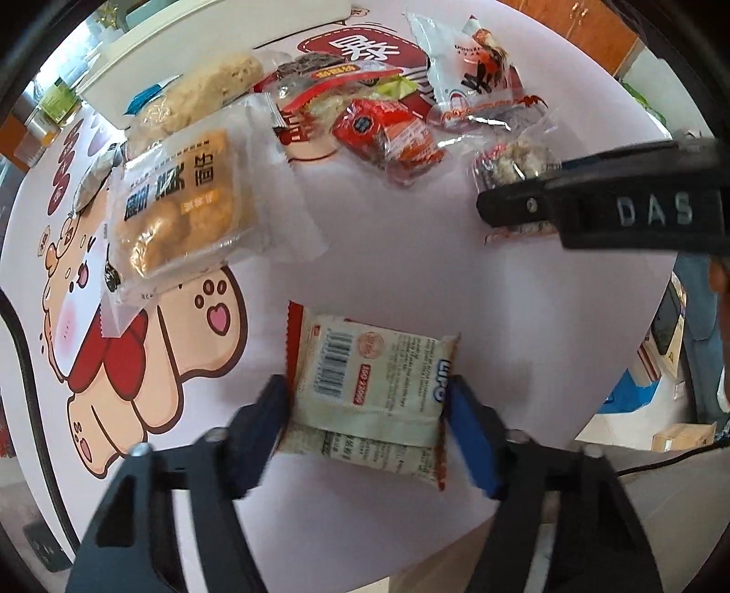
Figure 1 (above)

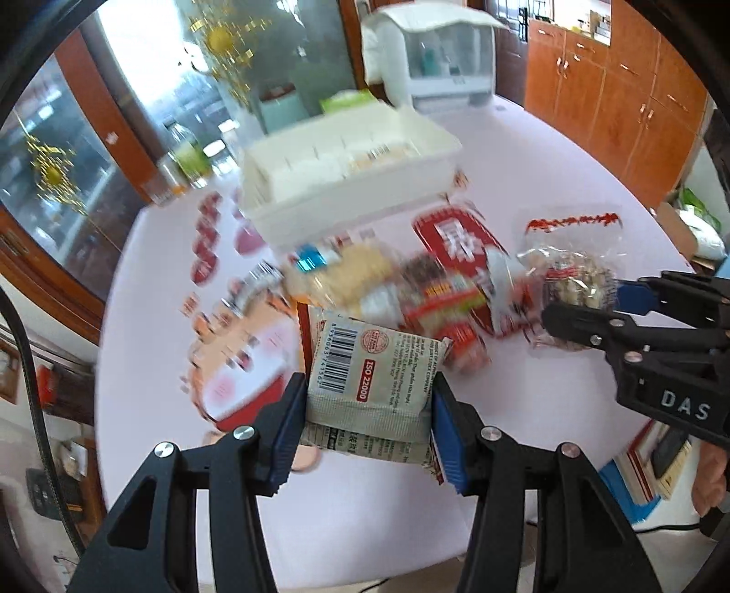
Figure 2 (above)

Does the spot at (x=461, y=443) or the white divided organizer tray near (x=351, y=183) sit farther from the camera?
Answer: Given the spot at (x=461, y=443) and the white divided organizer tray near (x=351, y=183), the farther one from the lens is the white divided organizer tray near (x=351, y=183).
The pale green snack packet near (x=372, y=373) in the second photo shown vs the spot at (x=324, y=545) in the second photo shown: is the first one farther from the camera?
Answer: No
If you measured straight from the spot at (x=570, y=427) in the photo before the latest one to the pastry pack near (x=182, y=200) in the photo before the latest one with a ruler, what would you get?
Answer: The Euclidean distance from the spot at (x=570, y=427) in the photo before the latest one to the pastry pack near (x=182, y=200) in the photo before the latest one measures 22.2 centimetres.
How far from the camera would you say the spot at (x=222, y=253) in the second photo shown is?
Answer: The z-distance from the camera to the spot at (x=222, y=253) in the second photo shown is 41.6 centimetres.
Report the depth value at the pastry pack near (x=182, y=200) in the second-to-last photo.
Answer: The camera is separated from the pastry pack near (x=182, y=200) in the second-to-last photo by 9.4 centimetres.
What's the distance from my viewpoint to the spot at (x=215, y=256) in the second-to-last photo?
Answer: The z-distance from the camera to the spot at (x=215, y=256) in the second-to-last photo is 10.8 centimetres.
